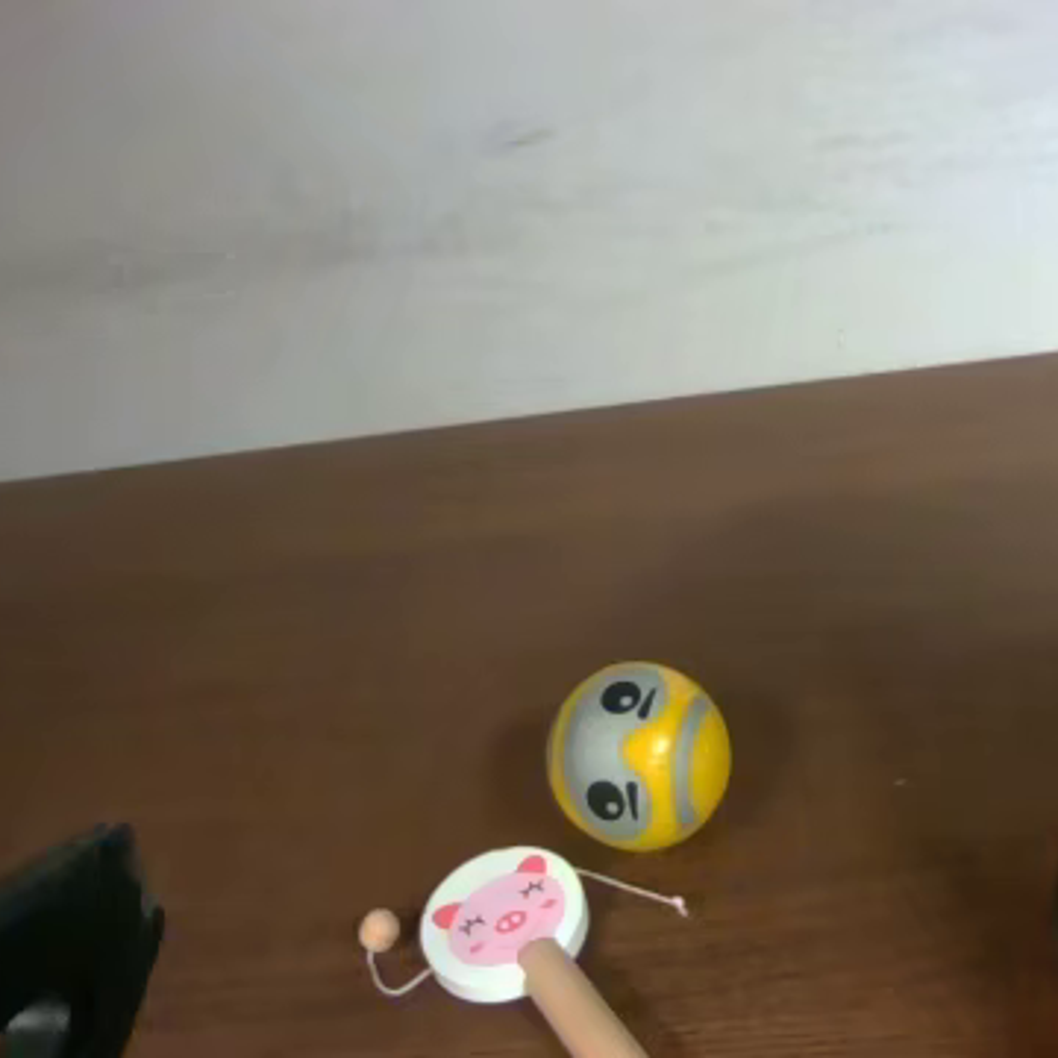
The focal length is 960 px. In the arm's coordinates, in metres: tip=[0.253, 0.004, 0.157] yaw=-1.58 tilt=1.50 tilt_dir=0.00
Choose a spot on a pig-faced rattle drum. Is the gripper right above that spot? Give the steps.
Pig-faced rattle drum: at (504, 921)
Where the gripper would land: below the picture
Gap right in the picture ≈ -0.051 m
Gap up in the picture ≈ 0.121 m
Picture right, in the arm's axes = (cos(yaw), sin(yaw)) = (cos(-1.58), sin(-1.58)) = (-0.009, -1.000)
Picture up, in the arm's axes = (-sin(yaw), cos(yaw)) = (1.000, -0.009)
Move = gap right × picture right + gap up × picture up = -0.051 × (-0.009, -1.000) + 0.121 × (1.000, -0.009) = (0.121, 0.050) m
New position = tip + move = (0.253, 0.004) + (0.121, 0.050) = (0.374, 0.054) m
Length of the move = √(0.121² + 0.050²) = 0.131 m
Lined up (within 0.02 m)? 0.131 ≥ 0.02, so no
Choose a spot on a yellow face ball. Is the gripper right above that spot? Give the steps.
Yellow face ball: at (642, 733)
Where the gripper would land: below the picture
Gap right in the picture ≈ -0.005 m
Gap up in the picture ≈ 0.149 m
Picture right, in the arm's axes = (cos(yaw), sin(yaw)) = (cos(-1.58), sin(-1.58)) = (-0.009, -1.000)
Picture up, in the arm's axes = (-sin(yaw), cos(yaw)) = (1.000, -0.009)
Move = gap right × picture right + gap up × picture up = -0.005 × (-0.009, -1.000) + 0.149 × (1.000, -0.009) = (0.149, 0.004) m
New position = tip + move = (0.253, 0.004) + (0.149, 0.004) = (0.402, 0.008) m
Length of the move = √(0.149² + 0.004²) = 0.149 m
Lined up (within 0.02 m)? 0.149 ≥ 0.02, so no
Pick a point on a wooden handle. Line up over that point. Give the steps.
Wooden handle: at (568, 1000)
Where the gripper would land: below the picture
Gap right in the picture ≈ -0.031 m
Gap up in the picture ≈ 0.093 m
Picture right, in the arm's axes = (cos(yaw), sin(yaw)) = (cos(-1.58), sin(-1.58)) = (-0.009, -1.000)
Picture up, in the arm's axes = (-sin(yaw), cos(yaw)) = (1.000, -0.009)
Move = gap right × picture right + gap up × picture up = -0.031 × (-0.009, -1.000) + 0.093 × (1.000, -0.009) = (0.093, 0.030) m
New position = tip + move = (0.253, 0.004) + (0.093, 0.030) = (0.346, 0.034) m
Length of the move = √(0.093² + 0.030²) = 0.098 m
Lined up before moving (within 0.02 m)? 0.098 ≥ 0.02, so no
